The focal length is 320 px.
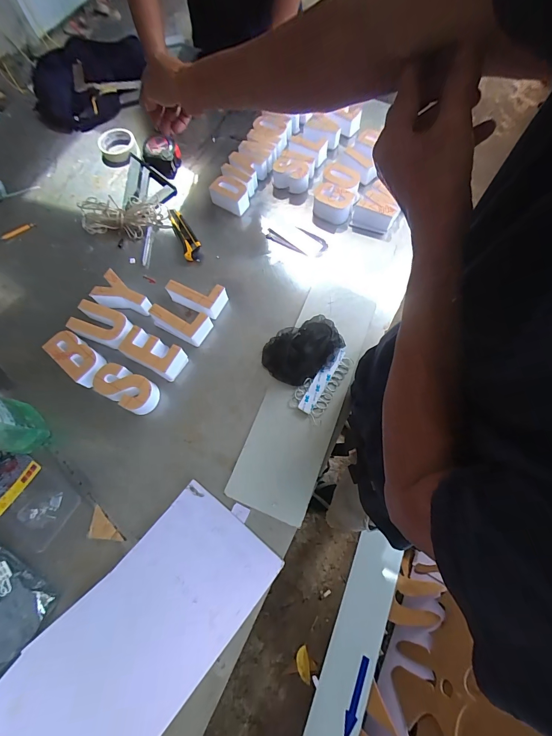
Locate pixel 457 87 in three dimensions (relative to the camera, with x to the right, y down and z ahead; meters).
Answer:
(0.133, -0.205, 0.237)

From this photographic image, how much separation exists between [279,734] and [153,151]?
67.37 inches

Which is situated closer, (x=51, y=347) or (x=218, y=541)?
(x=218, y=541)

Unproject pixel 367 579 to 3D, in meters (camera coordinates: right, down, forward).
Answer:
(0.321, 0.739, 1.135)

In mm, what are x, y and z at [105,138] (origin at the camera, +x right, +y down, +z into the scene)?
(-435, -587, 829)

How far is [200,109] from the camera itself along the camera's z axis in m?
0.477

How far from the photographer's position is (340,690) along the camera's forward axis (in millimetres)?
1030

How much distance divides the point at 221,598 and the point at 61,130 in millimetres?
1158

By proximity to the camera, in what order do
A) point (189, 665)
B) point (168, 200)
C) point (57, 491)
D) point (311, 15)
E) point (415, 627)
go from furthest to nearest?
point (415, 627) > point (168, 200) > point (57, 491) > point (189, 665) > point (311, 15)

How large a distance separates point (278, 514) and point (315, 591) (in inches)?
32.62

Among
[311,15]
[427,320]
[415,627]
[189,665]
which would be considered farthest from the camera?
[415,627]

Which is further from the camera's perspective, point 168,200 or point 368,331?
point 168,200

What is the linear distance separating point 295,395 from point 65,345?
441 millimetres

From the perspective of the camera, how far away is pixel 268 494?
0.553m

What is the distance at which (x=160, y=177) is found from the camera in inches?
31.69

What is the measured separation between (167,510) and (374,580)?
0.931 m

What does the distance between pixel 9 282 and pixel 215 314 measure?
47.6 cm

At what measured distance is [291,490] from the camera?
0.555 m

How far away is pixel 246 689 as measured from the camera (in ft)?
3.468

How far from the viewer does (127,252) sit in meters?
0.736

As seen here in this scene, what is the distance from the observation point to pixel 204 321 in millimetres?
622

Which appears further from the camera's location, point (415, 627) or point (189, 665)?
point (415, 627)

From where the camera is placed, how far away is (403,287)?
0.691m
